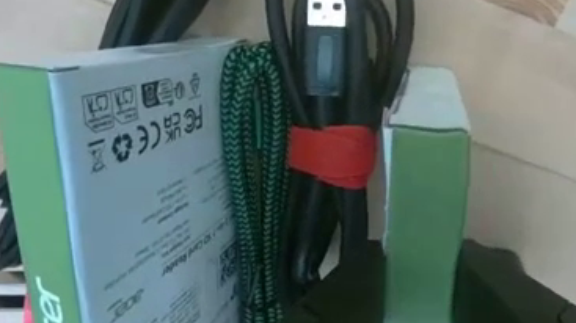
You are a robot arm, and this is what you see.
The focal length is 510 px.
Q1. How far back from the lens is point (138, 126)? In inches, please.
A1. The camera's distance to point (138, 126) comes out to 4.9 in.

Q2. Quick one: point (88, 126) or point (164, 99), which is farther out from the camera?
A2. Between point (88, 126) and point (164, 99), the one that lies farther from the camera is point (164, 99).

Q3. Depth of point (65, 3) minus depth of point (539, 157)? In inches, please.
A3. From the viewpoint, point (65, 3) is farther than point (539, 157) by approximately 1.1 in.

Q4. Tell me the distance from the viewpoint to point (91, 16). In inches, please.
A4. Along the camera's viewing axis, point (91, 16) is 7.5 in out.

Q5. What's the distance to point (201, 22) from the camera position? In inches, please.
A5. In camera coordinates, point (201, 22) has a depth of 7.1 in.

